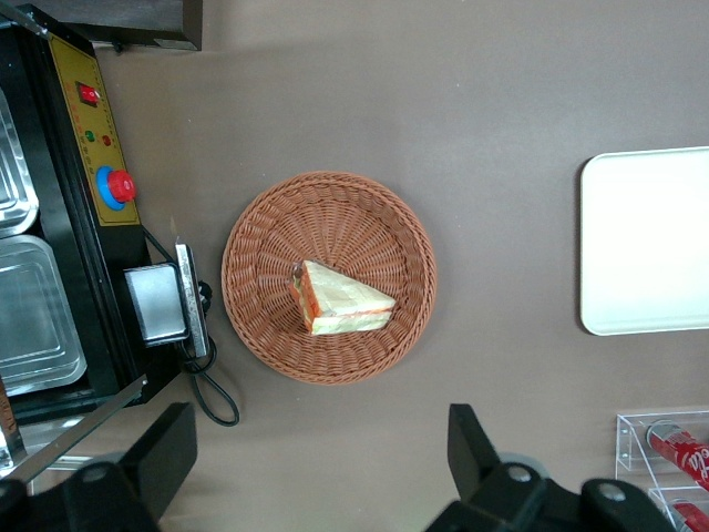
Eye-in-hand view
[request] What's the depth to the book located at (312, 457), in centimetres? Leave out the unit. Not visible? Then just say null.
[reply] null
